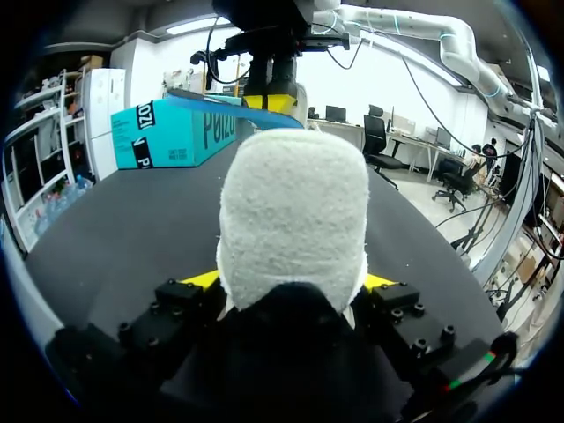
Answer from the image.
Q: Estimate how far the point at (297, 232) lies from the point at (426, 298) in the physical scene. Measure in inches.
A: It comes to 6.2 inches.
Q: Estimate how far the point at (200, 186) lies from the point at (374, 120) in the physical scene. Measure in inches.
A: It comes to 102.7 inches.
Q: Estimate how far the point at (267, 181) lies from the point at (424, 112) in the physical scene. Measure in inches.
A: It comes to 176.3 inches.
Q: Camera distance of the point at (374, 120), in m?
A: Around 2.158 meters.
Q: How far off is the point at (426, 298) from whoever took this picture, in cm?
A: That's 12.0 centimeters.
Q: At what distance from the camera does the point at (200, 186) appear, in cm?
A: Roughly 27.9 centimeters from the viewpoint.
